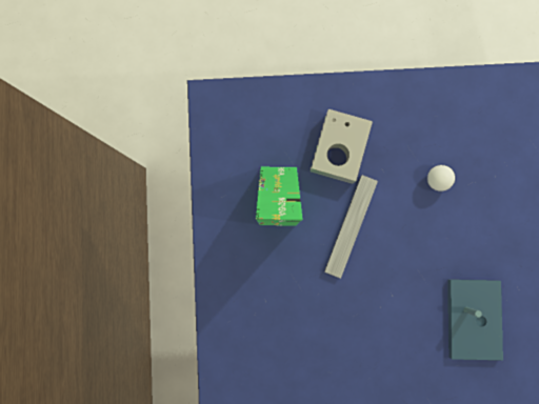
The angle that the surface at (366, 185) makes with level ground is 0 deg.
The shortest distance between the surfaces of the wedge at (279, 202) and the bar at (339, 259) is 6.3 cm.
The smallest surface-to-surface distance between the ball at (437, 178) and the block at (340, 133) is 10.1 cm.
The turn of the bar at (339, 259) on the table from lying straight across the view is 68 deg.
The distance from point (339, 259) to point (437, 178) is 18.1 cm.
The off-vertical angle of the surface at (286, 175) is 28 deg.
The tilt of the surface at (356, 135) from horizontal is 0 deg.
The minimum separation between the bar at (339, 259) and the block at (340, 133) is 0.7 cm.
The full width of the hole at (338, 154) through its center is 3.3 cm.
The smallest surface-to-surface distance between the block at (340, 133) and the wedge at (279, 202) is 2.0 cm.
